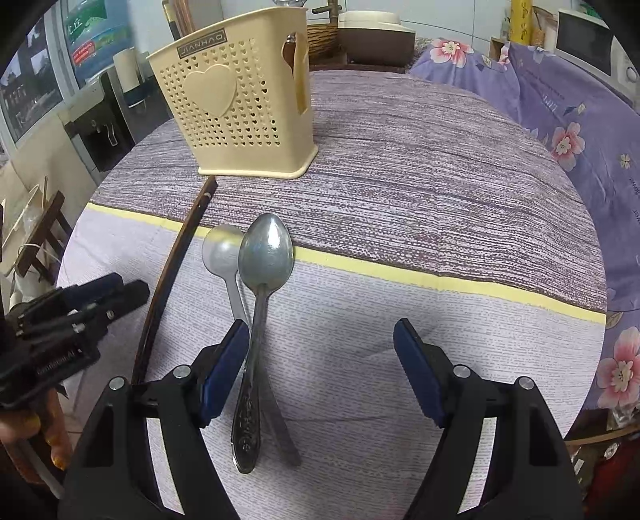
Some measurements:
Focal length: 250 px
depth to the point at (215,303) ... 0.152 meters
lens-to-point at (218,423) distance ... 0.106 meters
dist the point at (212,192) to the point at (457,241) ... 0.222 meters
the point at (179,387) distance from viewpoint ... 0.063 meters
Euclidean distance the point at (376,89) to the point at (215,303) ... 0.437 meters
